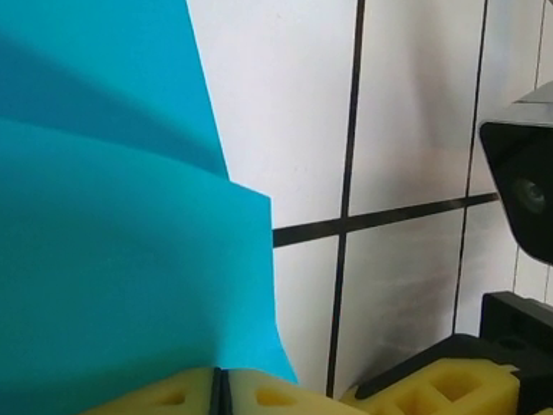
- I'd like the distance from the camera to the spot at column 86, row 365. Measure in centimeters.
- around 7.3 cm
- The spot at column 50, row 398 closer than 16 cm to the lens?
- yep
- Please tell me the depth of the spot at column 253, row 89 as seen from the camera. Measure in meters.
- around 0.105 m
